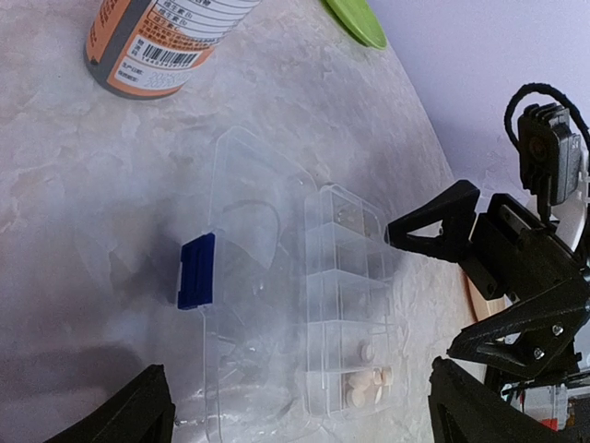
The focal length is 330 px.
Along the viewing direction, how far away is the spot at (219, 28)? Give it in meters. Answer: Estimated at 0.098 meters.
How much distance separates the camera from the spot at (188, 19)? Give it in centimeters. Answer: Roughly 8.7 centimeters from the viewpoint.
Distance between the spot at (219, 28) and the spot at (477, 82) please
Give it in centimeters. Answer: Around 57.5 centimeters.
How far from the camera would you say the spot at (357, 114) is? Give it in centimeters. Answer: 28.3 centimeters or so.
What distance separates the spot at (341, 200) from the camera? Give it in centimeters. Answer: Maybe 21.9 centimeters.
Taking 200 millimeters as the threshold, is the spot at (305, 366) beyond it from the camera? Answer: No
